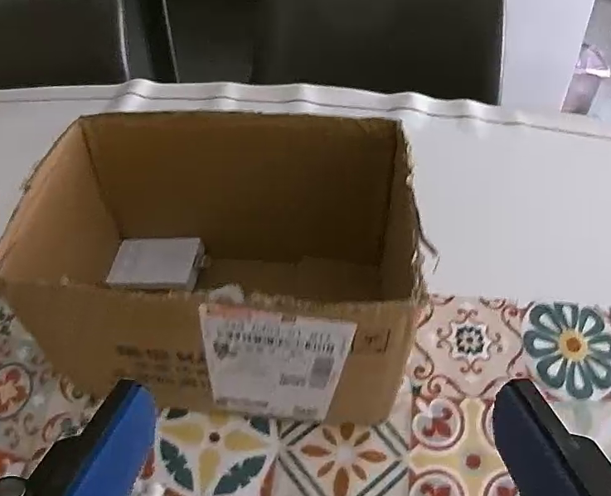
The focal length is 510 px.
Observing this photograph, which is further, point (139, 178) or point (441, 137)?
point (441, 137)

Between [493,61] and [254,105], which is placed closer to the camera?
[254,105]

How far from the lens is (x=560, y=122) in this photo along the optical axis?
58.8 centimetres

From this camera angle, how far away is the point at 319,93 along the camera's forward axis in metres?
0.62

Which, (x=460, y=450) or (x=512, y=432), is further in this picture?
(x=460, y=450)

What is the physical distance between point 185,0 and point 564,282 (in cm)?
272.5

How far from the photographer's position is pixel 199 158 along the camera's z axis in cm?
36.0

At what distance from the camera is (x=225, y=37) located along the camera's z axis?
222.5 cm

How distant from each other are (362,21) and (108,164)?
1.668 feet

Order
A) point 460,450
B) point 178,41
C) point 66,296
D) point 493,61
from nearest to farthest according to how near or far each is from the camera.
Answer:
point 66,296 → point 460,450 → point 493,61 → point 178,41

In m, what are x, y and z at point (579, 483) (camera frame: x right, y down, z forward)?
(0.047, 0.041, 0.072)

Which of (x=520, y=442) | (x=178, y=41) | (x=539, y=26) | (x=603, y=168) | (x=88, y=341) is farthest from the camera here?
(x=178, y=41)

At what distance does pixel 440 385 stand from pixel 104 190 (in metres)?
0.31

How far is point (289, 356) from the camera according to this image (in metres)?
0.27

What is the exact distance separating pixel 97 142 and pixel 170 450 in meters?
0.23

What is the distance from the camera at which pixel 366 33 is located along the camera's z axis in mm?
728

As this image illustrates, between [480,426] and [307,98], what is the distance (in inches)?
16.98

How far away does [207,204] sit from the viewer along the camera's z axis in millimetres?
395

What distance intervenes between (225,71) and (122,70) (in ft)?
4.62

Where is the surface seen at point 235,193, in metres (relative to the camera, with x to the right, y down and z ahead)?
(-0.053, -0.041, 0.384)

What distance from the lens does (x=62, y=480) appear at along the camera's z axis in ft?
0.25

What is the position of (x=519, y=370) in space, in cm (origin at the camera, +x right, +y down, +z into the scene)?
(16.9, 9.8, 37.3)

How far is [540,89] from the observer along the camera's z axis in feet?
4.82
